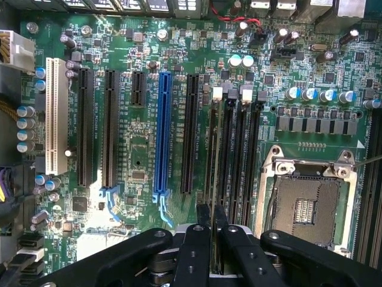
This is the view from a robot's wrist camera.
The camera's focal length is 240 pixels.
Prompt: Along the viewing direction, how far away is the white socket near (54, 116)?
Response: 169 millimetres

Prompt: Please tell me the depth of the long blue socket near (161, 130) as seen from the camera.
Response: 179 millimetres

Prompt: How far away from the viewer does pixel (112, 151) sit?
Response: 179 millimetres

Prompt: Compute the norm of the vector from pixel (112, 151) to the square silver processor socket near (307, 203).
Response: 158 millimetres

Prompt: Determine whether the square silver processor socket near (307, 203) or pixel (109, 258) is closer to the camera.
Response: pixel (109, 258)

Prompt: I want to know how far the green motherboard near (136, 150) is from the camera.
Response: 185 millimetres

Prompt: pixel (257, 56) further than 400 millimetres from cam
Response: no

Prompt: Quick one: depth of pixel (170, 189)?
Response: 188 millimetres

